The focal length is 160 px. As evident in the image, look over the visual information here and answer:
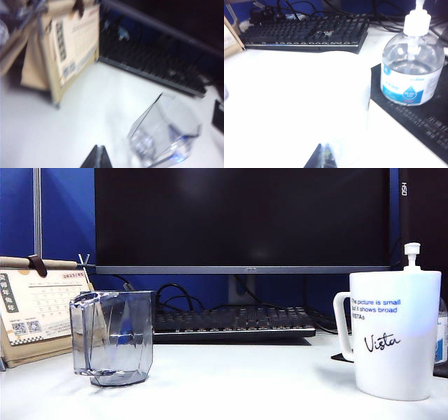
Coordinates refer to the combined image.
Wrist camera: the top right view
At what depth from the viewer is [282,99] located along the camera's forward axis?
314mm

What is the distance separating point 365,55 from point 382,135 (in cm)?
22.0

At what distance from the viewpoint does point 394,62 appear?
0.22 metres

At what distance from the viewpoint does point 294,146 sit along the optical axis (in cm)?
23.1

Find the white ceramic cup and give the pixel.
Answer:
[344,112]

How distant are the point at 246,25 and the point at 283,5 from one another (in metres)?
0.17

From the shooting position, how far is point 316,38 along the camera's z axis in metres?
0.43

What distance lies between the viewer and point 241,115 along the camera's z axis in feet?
0.97

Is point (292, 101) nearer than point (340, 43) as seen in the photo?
Yes

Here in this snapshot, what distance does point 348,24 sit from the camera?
1.418 feet

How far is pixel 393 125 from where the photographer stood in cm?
23.5

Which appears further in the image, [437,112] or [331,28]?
[331,28]

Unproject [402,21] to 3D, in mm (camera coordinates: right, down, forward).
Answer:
(202, -193, 499)

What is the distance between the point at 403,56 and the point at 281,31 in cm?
40.5

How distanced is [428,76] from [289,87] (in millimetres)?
257

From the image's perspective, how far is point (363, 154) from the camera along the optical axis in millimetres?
210

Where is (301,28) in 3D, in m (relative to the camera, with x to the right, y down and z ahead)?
(-0.111, -0.168, 0.484)

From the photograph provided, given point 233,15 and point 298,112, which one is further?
point 233,15
